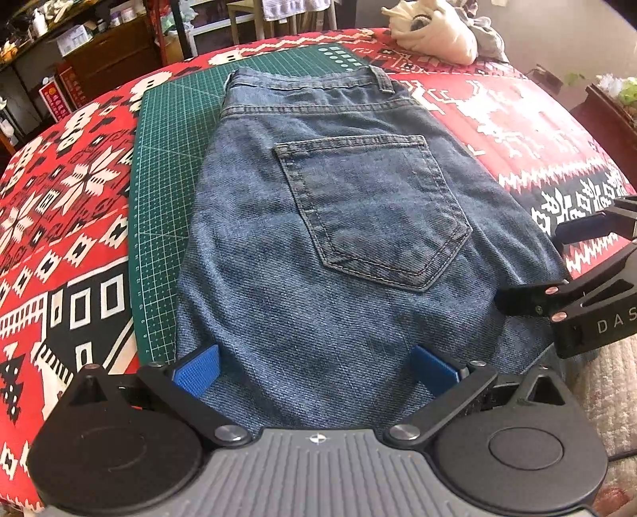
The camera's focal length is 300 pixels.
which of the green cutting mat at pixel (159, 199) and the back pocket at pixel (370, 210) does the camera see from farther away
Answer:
The green cutting mat, it's more distant.
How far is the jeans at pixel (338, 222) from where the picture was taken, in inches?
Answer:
Around 7 inches.
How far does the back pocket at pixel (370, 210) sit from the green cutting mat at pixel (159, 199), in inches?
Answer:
roughly 6 inches
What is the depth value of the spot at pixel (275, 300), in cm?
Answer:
Its depth is about 16 centimeters.
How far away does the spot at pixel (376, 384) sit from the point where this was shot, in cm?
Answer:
14 centimeters, roughly.
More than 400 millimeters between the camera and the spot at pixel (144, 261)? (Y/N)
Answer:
N
